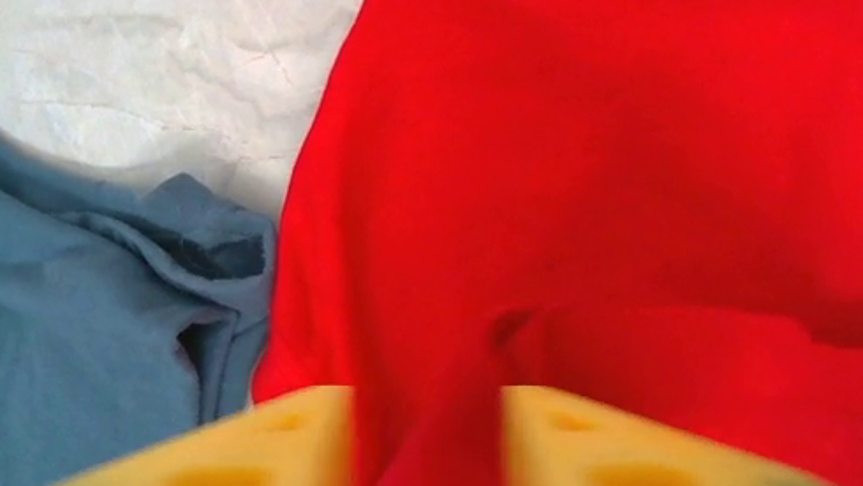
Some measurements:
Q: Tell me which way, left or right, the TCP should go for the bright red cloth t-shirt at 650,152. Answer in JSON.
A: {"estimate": "right"}
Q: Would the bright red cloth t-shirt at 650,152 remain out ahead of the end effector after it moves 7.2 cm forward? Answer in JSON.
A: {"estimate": true}
